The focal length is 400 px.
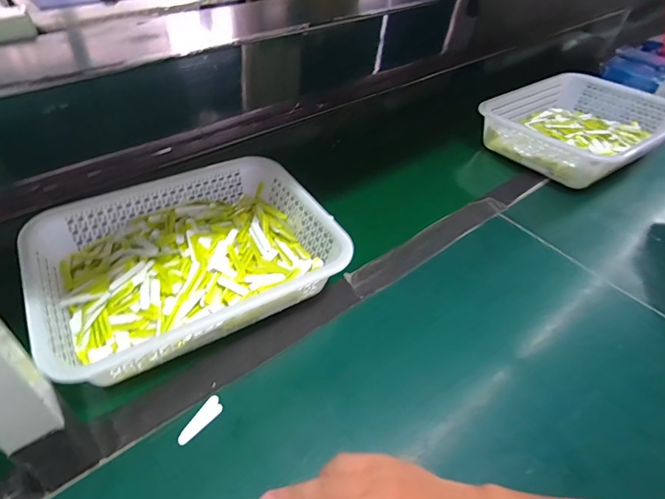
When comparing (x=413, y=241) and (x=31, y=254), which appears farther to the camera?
(x=413, y=241)

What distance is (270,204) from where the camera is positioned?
2.037 ft

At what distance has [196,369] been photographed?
0.43 metres

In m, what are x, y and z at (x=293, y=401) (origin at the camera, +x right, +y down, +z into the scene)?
(-0.044, 0.164, 0.428)

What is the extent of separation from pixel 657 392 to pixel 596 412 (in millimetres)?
82

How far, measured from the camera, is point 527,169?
824 mm

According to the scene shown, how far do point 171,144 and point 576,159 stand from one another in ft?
2.41

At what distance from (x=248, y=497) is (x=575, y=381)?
39.5 cm

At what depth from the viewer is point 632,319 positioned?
1.885 ft

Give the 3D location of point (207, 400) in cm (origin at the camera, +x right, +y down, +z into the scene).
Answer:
(-13.4, 16.1, 41.2)

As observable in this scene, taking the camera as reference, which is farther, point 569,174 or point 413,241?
point 569,174

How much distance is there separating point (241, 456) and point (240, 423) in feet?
0.10

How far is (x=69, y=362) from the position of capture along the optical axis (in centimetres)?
38.7

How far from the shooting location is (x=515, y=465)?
0.42 m

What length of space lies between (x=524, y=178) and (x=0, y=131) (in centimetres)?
121.9

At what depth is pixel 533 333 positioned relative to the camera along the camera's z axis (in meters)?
0.55

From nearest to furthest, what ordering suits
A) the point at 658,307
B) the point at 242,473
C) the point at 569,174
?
the point at 242,473, the point at 658,307, the point at 569,174

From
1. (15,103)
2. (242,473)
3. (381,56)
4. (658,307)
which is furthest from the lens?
(381,56)

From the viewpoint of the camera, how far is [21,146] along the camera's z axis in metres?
0.98

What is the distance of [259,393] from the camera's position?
428 mm

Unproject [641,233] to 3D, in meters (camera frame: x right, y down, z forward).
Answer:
(0.518, -0.027, 0.741)

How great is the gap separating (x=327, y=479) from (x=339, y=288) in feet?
0.89
